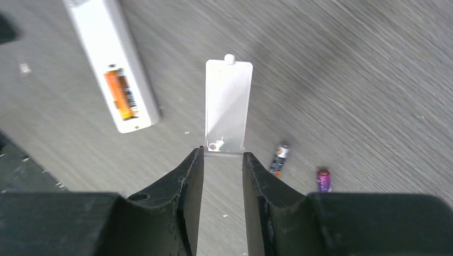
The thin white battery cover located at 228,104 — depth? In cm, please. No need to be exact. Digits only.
13
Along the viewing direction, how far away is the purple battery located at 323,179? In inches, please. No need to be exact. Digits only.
8
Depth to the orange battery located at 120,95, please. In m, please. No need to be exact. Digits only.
0.21
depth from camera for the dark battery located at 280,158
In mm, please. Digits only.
199
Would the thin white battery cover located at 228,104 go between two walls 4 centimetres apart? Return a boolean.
True
